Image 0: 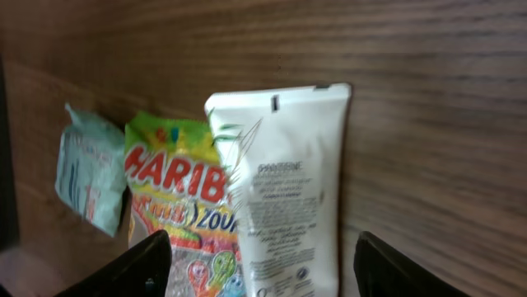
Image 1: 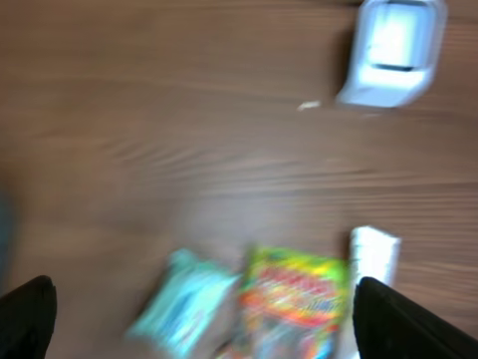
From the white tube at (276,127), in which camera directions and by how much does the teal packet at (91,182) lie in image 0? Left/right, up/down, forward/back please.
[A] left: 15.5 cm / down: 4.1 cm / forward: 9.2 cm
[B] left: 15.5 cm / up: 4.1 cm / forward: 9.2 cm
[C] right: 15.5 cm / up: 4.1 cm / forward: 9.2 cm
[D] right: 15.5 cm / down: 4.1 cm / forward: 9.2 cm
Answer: A
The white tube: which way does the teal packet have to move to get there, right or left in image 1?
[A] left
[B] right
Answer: B
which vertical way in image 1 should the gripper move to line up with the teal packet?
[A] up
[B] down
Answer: B
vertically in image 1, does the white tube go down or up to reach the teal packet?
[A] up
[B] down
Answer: B
